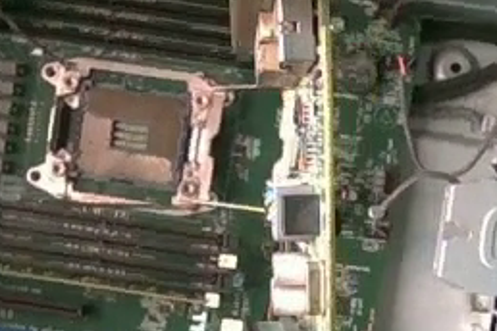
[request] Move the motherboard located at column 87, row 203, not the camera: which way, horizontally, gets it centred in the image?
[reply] Right
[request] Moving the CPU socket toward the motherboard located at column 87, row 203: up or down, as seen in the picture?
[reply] Down
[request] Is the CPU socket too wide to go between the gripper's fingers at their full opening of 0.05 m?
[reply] Yes
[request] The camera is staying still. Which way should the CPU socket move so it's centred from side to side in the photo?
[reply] Right
